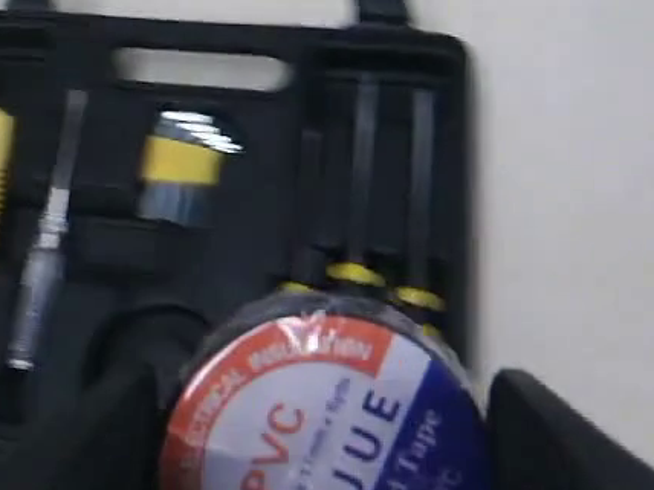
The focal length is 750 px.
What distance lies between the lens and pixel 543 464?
9.6 centimetres

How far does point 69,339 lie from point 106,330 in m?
0.016

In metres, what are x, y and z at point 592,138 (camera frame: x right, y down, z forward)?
(0.125, -0.050, 0.361)

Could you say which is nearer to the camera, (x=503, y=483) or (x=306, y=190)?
(x=503, y=483)

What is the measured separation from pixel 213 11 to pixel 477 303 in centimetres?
20.3

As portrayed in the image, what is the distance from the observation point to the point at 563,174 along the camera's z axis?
35.5 cm

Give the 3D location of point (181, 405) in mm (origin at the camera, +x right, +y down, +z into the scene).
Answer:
(-22, 24, 115)

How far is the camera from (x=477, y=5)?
0.389 meters

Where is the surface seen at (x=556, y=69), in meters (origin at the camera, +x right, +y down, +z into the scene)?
(0.113, -0.086, 0.374)

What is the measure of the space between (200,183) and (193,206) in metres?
0.012

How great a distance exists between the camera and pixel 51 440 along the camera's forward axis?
8.9 cm

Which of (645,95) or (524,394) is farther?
(645,95)

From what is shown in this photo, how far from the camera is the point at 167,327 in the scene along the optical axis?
328mm

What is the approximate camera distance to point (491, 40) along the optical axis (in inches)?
15.02

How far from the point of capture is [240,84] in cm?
37.3

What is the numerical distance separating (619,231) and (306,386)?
26.7 cm

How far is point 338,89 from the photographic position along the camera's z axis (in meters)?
0.363

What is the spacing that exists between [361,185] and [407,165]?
0.075 feet

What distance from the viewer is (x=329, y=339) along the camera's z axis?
0.375 feet

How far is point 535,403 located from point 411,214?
0.232 m

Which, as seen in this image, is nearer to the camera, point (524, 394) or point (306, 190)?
point (524, 394)
